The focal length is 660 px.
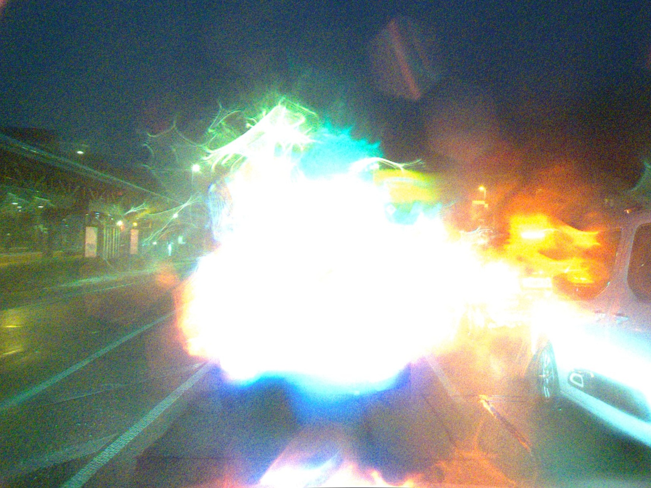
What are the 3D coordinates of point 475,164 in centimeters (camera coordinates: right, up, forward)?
(1124, 569, 4864)

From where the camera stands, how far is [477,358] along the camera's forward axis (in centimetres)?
882

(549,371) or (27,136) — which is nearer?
(549,371)

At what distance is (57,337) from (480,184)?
133 ft

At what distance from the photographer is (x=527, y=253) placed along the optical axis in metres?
9.68

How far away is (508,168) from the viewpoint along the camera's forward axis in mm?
46949

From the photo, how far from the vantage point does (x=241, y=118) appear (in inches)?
913

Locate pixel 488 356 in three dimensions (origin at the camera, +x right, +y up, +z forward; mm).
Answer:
(2329, -1523, 9264)

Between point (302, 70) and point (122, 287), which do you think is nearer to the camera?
point (302, 70)

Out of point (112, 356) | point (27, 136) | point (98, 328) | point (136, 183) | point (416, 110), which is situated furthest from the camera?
point (136, 183)

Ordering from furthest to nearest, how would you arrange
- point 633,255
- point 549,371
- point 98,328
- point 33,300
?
point 33,300, point 98,328, point 549,371, point 633,255

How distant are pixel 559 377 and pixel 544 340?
59 cm

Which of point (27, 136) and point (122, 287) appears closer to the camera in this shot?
point (122, 287)

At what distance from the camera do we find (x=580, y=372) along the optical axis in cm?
538

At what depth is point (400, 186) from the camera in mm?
49690

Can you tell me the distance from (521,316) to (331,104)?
5.48 meters

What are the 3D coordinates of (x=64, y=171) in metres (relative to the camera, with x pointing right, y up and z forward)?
(-10.97, 2.93, 28.17)

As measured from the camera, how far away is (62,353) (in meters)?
8.93

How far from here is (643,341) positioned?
422 cm

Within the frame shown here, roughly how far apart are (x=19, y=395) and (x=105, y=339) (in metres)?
3.58

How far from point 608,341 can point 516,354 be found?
4.71 metres

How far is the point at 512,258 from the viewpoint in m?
9.74

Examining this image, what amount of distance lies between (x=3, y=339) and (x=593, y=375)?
29.1ft
